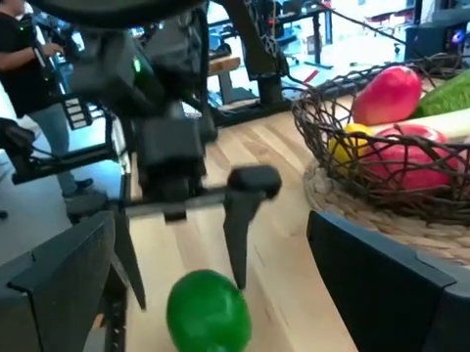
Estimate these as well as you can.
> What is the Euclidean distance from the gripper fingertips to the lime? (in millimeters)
144
